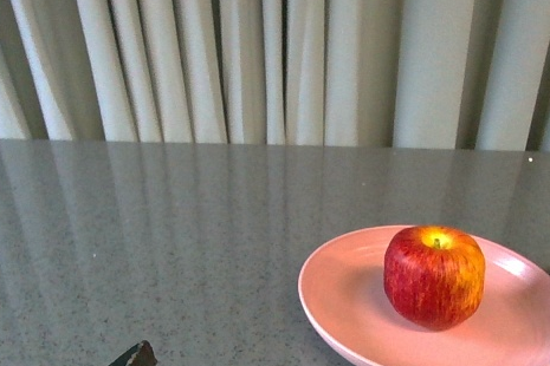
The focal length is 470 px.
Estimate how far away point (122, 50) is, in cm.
65.5
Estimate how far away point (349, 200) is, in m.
0.552
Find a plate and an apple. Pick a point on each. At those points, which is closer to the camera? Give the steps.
Plate: at (351, 314), depth ≈ 35.0 cm
Apple: at (434, 275), depth ≈ 30.4 cm
Depths: 30.4 < 35.0
Closer to the camera: apple
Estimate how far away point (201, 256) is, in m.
0.430
